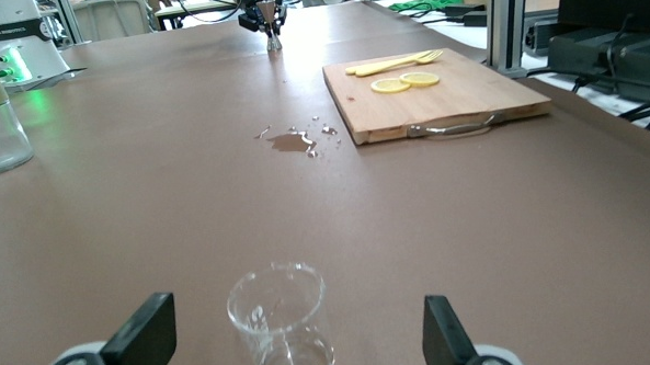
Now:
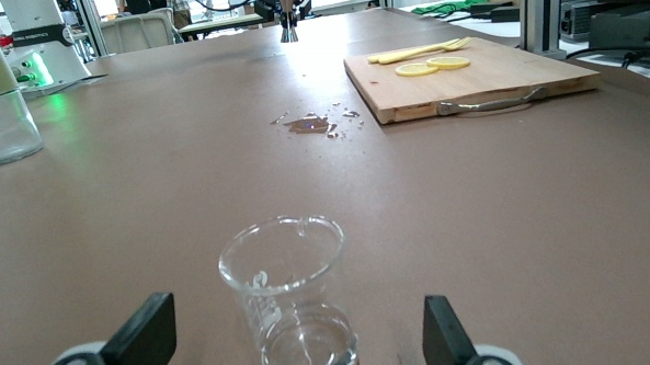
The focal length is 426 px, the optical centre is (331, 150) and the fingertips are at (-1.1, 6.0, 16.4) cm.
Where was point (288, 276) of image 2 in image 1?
[280, 310]
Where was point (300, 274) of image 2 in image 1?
[289, 308]
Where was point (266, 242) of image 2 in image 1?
[262, 285]
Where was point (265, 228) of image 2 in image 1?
[260, 274]
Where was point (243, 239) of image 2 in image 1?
[243, 285]
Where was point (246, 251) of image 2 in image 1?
[246, 293]
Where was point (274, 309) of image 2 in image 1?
[267, 333]
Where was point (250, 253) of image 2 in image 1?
[249, 294]
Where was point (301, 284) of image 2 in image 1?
[291, 317]
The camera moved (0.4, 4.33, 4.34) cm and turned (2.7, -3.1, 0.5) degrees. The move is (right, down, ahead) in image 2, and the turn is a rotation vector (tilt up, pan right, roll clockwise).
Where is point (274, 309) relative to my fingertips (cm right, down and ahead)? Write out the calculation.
Match in image 1: (267, 333)
Lens distortion: small
Corrected for the turn = (267, 333) rotated by (-2.7, 3.1, -0.5) degrees = (291, 356)
Parallax in y = 356 − 309 = 47 px
Pixels from centre = 356 − 150 = 206 px
Depth = (focal length × move down − pixels from centre × move ahead) ÷ parallax = (426 × 4.33 − 206 × 4.34) ÷ 47 = (1844.58 − 894.04) ÷ 47 = 950.54 ÷ 47 = 20.2 cm
Right of the camera = (x − centre x) × depth ÷ focal length = (274 − 331) × 20.2 ÷ 426 = -2.7 cm
Down from the camera = (y − centre y) × depth ÷ focal length = (309 − 150) × 20.2 ÷ 426 = 7.5 cm
Offset = (right, down, depth) − fingertips = (-2.7, 7.5, 20.2) − (-1.1, 6.0, 16.4) = (-1.6, 1.5, 3.8) cm
Between the fingers? no
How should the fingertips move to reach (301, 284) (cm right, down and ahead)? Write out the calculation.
Match in image 1: (291, 317)
Lens distortion: small
Corrected for the turn = (291, 317) rotated by (-2.7, 3.1, -0.5) degrees = (315, 340)
Parallax in y = 340 − 284 = 56 px
Pixels from centre = 340 − 150 = 190 px
Depth = (focal length × move down − pixels from centre × move ahead) ÷ parallax = (426 × 4.33 − 190 × 4.34) ÷ 56 = (1844.58 − 824.6) ÷ 56 = 1019.98 ÷ 56 = 18.2 cm
Right of the camera = (x − centre x) × depth ÷ focal length = (301 − 331) × 18.2 ÷ 426 = -1.3 cm
Down from the camera = (y − centre y) × depth ÷ focal length = (284 − 150) × 18.2 ÷ 426 = 5.7 cm
Offset = (right, down, depth) − fingertips = (-1.3, 5.7, 18.2) − (-1.1, 6.0, 16.4) = (-0.2, -0.3, 1.8) cm
Between the fingers? no
